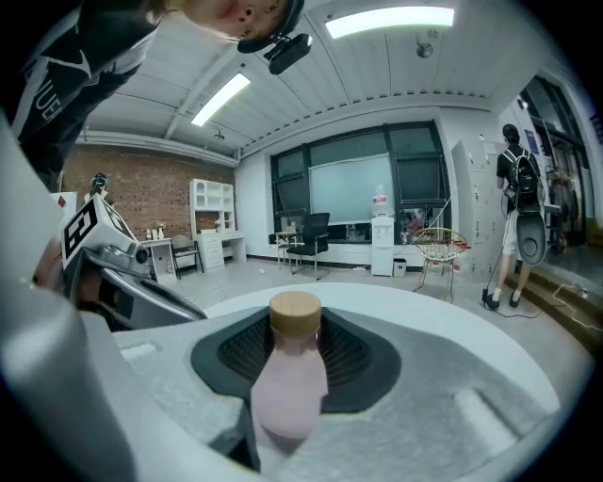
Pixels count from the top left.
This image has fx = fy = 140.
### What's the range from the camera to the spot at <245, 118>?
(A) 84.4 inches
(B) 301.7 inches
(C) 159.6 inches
(A)

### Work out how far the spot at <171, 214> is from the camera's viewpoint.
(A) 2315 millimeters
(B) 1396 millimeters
(A)

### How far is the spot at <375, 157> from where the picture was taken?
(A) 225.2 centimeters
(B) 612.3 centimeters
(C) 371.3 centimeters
(A)

